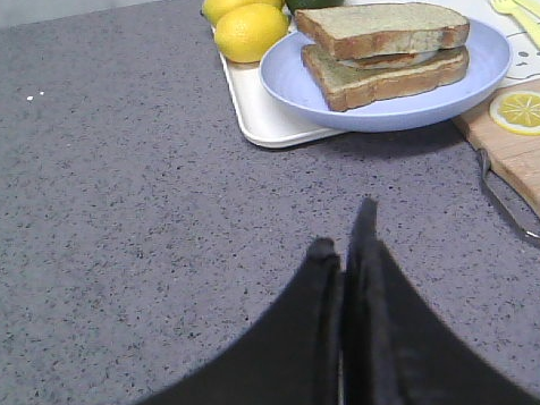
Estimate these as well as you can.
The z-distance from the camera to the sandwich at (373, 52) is 0.449 m.
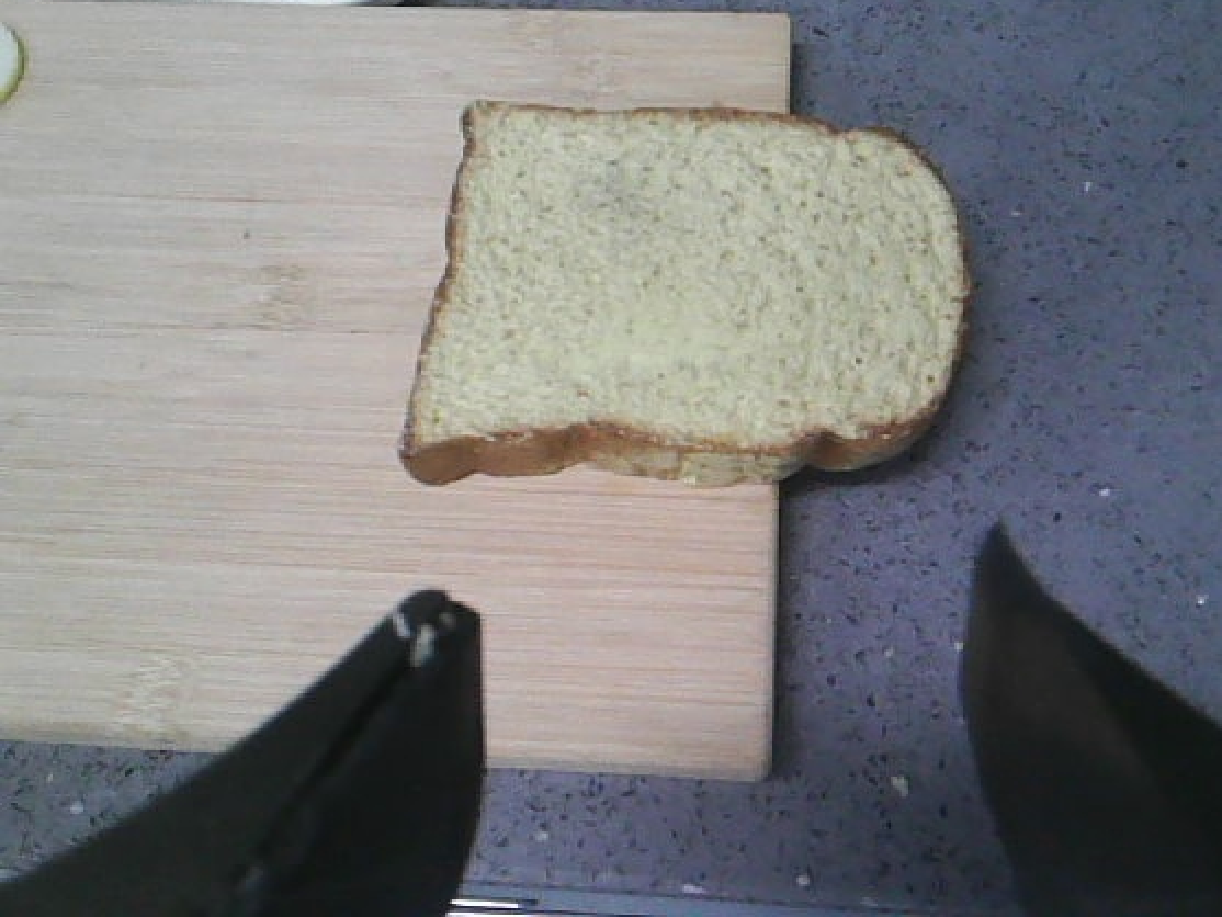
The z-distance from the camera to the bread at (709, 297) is 0.285 m.
